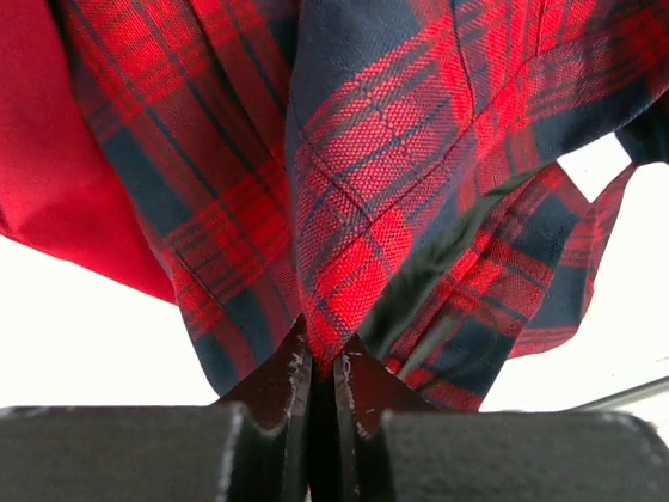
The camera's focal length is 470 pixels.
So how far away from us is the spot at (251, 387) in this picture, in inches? 3.4 inches.
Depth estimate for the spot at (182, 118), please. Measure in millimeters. 176 millimeters.
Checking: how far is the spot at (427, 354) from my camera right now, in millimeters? 260 millimeters.
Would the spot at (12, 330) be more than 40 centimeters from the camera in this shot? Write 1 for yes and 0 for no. 0
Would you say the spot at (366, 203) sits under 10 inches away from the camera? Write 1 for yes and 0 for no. 1
